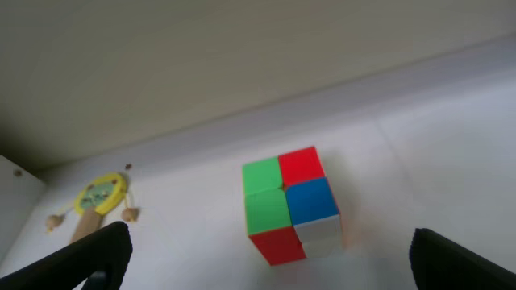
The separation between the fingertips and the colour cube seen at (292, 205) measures 6.1 centimetres.
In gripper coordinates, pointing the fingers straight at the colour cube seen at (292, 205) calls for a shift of 2.0 centimetres to the right and 3.0 centimetres down.
